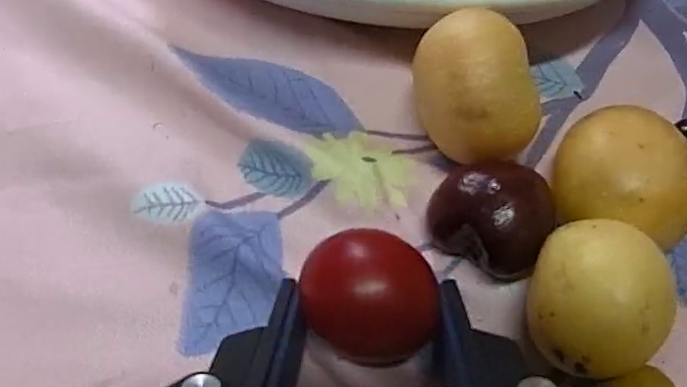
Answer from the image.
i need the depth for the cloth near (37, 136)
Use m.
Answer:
It's about 0.157 m away.
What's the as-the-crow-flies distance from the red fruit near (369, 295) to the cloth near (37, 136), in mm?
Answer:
My estimate is 137 mm.
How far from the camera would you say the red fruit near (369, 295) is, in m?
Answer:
Somewhere near 0.103 m.
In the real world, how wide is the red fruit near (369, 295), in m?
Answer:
That'd be about 0.033 m.
